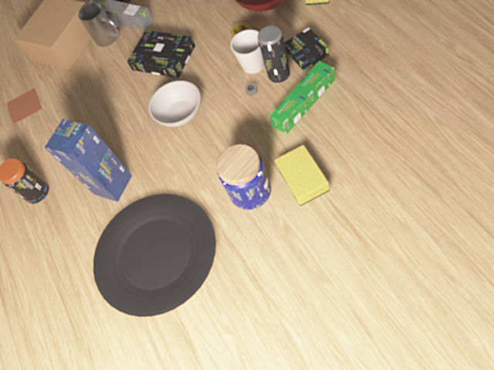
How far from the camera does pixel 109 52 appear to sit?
1.341m

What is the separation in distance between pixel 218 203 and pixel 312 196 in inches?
7.75

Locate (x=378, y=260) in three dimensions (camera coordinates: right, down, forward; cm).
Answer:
(24.1, 13.8, 92.2)

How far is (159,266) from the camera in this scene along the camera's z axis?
1.008 m

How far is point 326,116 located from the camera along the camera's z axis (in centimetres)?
109.4

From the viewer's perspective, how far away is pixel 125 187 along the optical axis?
3.670 ft

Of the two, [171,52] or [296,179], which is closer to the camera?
[296,179]

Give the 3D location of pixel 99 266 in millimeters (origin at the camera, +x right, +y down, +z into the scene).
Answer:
(-301, 166, 1026)

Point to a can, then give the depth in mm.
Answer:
[274, 54], 1079 mm

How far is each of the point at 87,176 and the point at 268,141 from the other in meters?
0.387

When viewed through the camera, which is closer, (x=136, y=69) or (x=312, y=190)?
(x=312, y=190)

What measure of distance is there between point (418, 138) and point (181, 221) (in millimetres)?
514

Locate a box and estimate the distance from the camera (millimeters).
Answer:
[302,97], 1080 millimeters

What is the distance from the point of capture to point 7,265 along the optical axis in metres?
1.092

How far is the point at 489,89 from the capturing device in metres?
1.038

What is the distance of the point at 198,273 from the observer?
97.3cm

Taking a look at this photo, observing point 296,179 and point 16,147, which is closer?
point 296,179

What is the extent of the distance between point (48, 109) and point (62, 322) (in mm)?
566

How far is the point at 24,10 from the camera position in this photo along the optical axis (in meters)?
1.508
